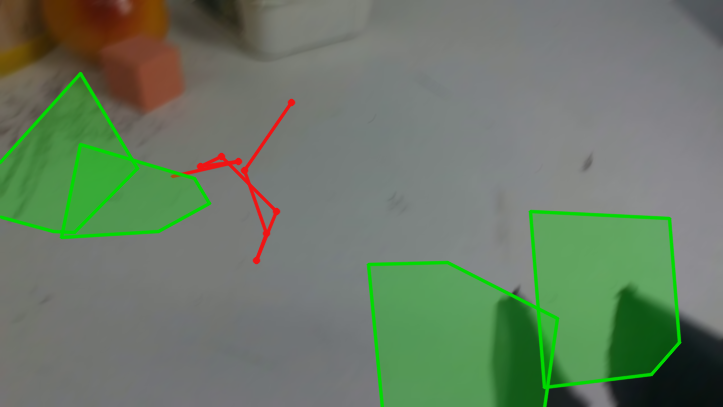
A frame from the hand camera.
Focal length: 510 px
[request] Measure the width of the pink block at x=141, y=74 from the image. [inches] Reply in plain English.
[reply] It measures about 1.9 in.
